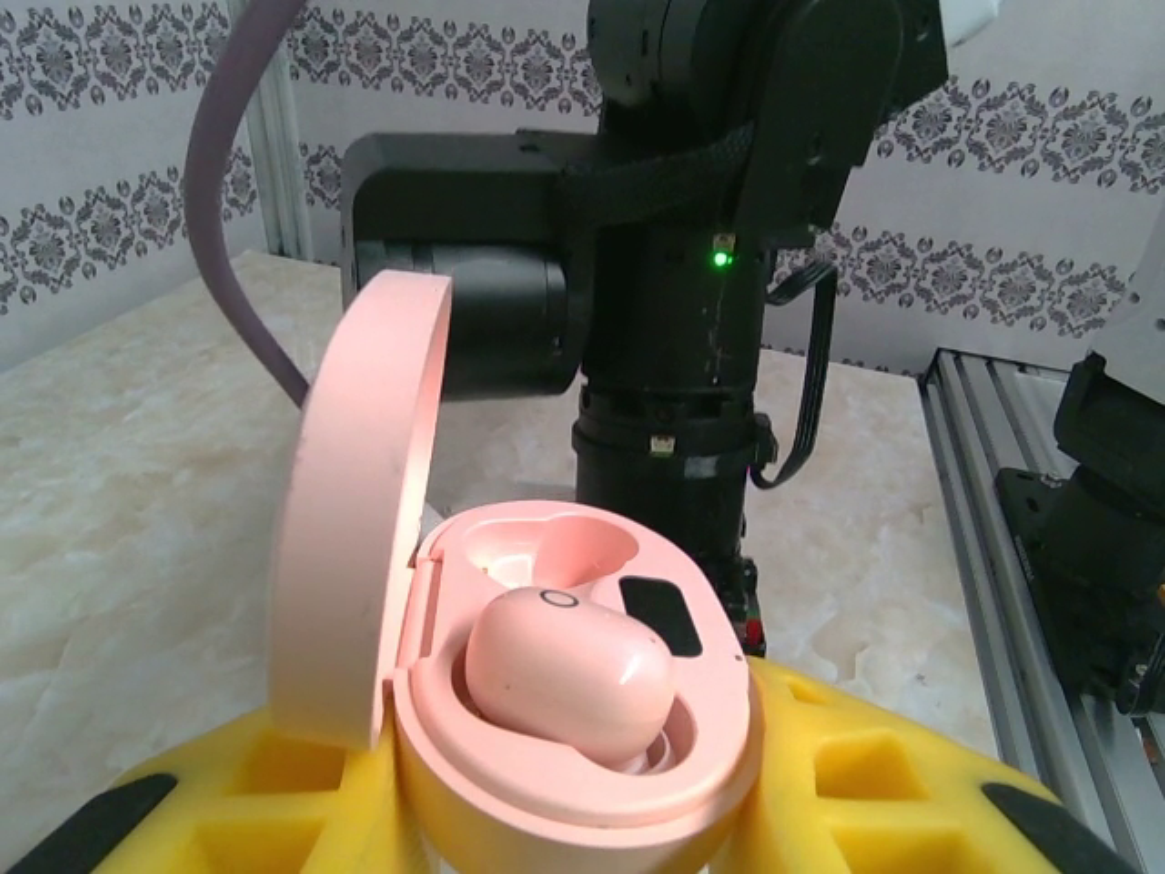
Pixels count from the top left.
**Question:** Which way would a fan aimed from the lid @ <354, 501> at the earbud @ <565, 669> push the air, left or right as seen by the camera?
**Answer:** Right

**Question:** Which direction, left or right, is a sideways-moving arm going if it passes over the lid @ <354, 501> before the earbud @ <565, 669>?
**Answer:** Right

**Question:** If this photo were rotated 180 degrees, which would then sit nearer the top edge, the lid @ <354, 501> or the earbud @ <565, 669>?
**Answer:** The earbud

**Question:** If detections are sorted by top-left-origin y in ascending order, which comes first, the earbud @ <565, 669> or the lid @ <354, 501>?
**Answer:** The lid

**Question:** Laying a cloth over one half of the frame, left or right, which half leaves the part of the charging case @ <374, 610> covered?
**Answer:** Left

